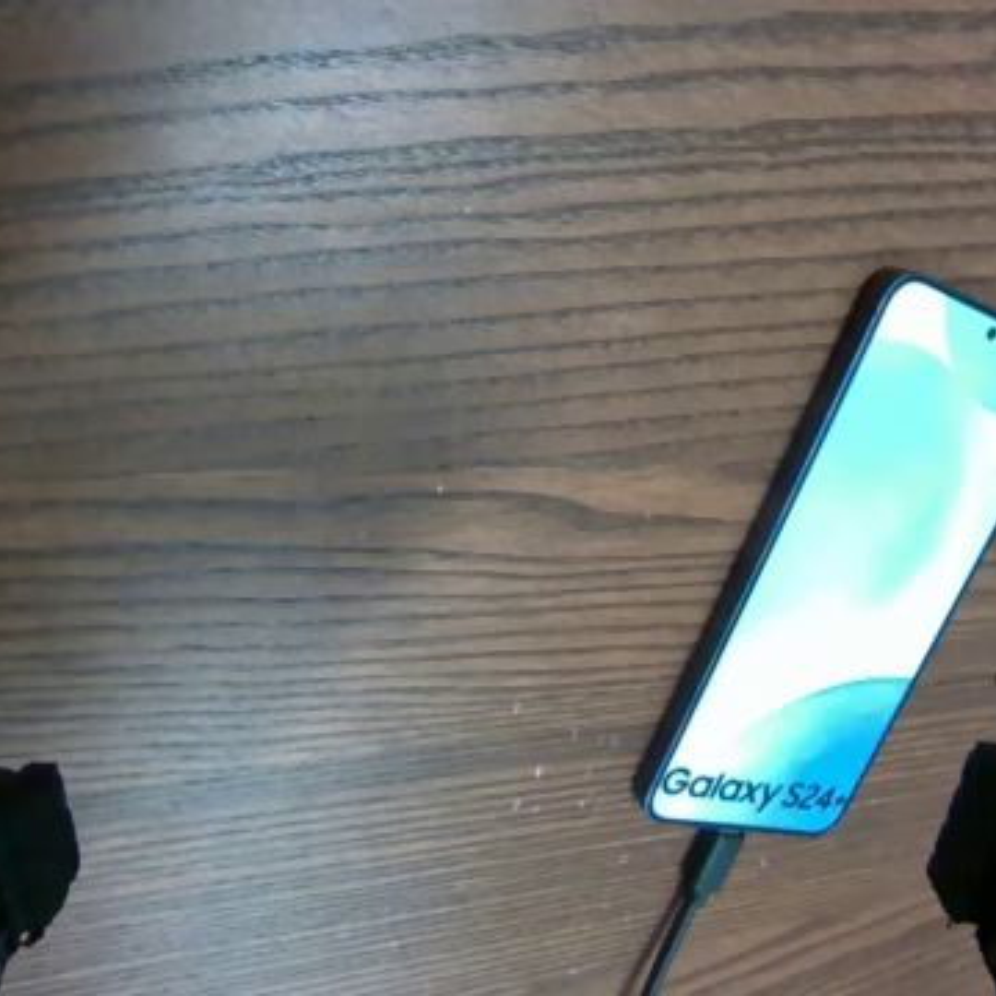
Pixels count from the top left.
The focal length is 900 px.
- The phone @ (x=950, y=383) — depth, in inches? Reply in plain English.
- The distance between the lens and the phone @ (x=950, y=383) is 8.9 inches.
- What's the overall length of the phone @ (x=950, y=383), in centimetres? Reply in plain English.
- The longest side of the phone @ (x=950, y=383) is approximately 15.6 centimetres.
